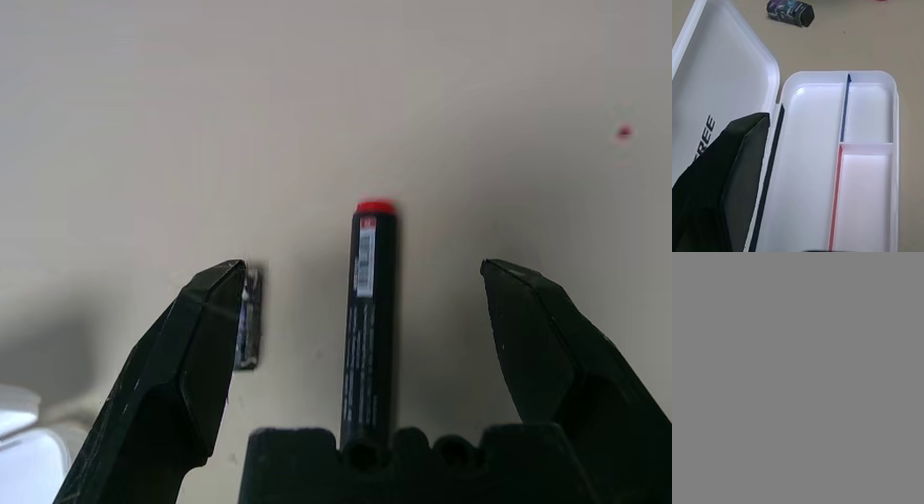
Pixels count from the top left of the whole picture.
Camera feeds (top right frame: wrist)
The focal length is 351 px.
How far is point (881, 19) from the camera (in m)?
0.311
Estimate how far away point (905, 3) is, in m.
0.315
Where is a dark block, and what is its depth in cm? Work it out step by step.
Position in the image: (790, 12)
Endpoints: (767, 5), (814, 17)
Span in the image = √((814 - 767)² + (17 - 5)²) = 49 px
Actual span ≈ 4.4 cm
Depth = focal length · actual span / span in the image = 351 · 4.4 / 49 = 31.5 cm
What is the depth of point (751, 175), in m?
0.105
